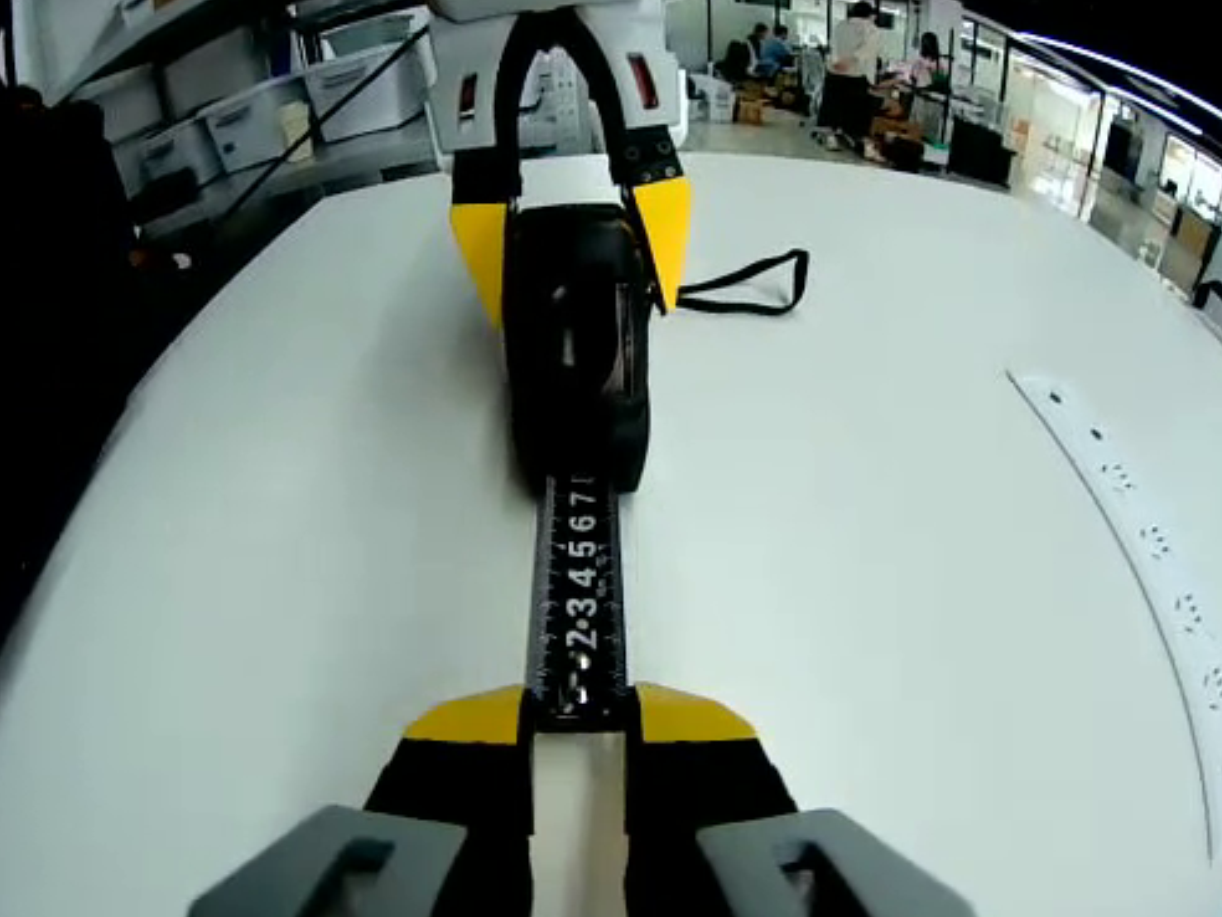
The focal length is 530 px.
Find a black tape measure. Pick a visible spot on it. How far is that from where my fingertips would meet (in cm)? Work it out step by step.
Where the fingertips would meet: at (601, 679), depth ≈ 12.5 cm
Black tape measure: at (579, 689), depth ≈ 11.8 cm
Ahead = object depth - fingertip depth = 11.8 - 12.5 = -0.7 cm
Right of the fingertips ≈ -0.6 cm
Down from the fingertips ≈ -0.1 cm
Straight-line distance = √(ahead² + right² + down²) = √((-0.7)² + (-0.6)² + (-0.1)²) = 0.9 cm
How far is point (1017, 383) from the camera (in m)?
0.219
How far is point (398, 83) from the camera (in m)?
1.058
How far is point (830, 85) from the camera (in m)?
3.197
